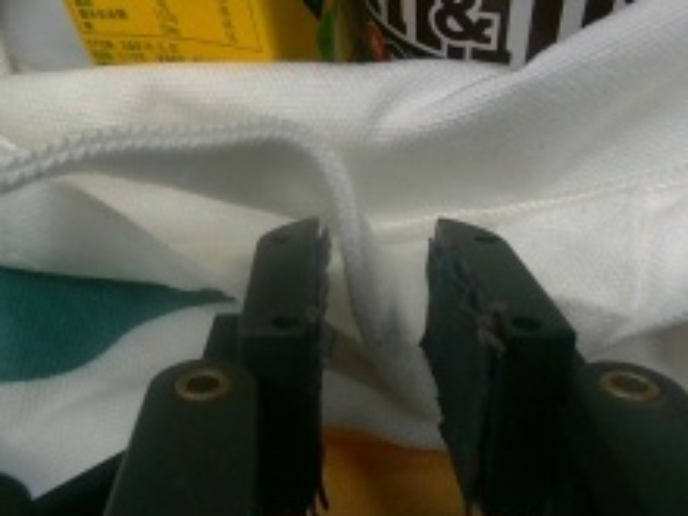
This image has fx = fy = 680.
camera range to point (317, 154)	9.1 centimeters
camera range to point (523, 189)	9.9 centimeters
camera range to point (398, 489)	10.9 centimeters
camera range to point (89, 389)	10.2 centimeters
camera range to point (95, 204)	9.9 centimeters
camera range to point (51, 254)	11.4 centimeters
